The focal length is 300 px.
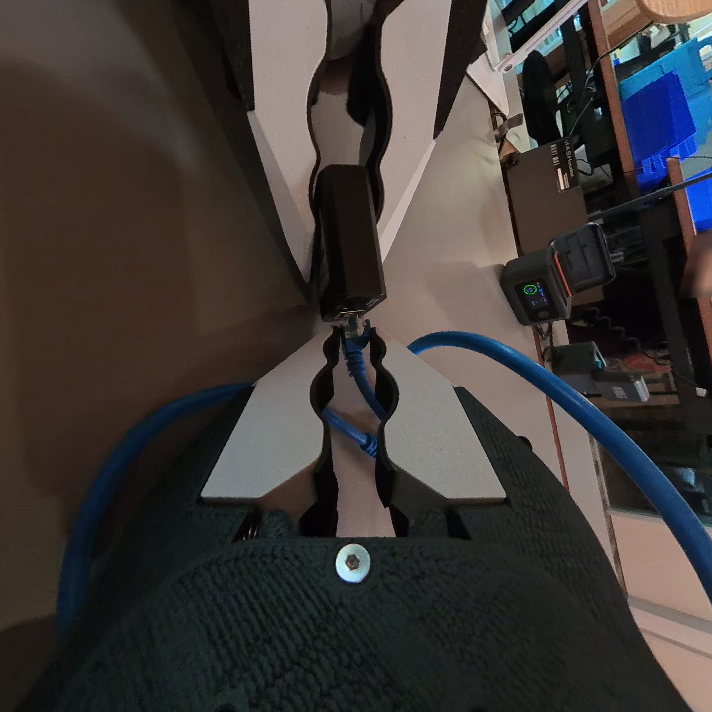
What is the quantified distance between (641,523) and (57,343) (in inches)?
176.82

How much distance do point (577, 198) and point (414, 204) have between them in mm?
368

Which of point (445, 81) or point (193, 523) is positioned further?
point (445, 81)

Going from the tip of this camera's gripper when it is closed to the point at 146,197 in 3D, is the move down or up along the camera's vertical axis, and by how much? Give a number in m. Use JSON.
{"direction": "up", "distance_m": 0.047}

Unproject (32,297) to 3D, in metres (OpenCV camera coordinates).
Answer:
(-0.097, -0.018, 0.090)

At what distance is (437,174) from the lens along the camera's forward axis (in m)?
0.277

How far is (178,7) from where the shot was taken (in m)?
0.133

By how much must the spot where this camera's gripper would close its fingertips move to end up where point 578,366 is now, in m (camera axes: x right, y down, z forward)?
(0.299, 0.028, 0.248)

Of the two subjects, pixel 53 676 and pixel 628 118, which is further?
pixel 628 118

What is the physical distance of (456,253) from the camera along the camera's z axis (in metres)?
0.279

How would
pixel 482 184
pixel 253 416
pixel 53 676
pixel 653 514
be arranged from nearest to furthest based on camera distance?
pixel 53 676 < pixel 253 416 < pixel 482 184 < pixel 653 514

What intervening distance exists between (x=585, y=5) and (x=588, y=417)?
7.099 ft

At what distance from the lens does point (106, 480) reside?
0.295ft

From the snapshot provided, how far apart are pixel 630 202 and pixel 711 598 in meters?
1.608

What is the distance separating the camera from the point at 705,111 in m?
1.332

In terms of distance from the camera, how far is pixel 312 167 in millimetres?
116

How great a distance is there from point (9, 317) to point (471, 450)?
13.3cm

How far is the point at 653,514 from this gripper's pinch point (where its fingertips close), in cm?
436.0

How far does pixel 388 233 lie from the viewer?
134mm

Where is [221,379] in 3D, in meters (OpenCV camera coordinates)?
(-0.055, 0.010, 0.123)

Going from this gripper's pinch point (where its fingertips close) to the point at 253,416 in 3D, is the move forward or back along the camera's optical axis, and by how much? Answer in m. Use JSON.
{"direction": "back", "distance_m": 0.068}

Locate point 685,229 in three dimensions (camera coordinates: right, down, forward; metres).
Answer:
(1.216, -0.468, 1.104)

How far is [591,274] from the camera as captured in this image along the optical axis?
0.338 m

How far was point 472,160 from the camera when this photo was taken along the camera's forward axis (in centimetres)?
33.8

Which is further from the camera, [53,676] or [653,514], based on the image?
[653,514]

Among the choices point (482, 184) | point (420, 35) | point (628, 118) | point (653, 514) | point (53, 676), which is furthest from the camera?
point (653, 514)

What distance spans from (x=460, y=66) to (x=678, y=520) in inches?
6.20
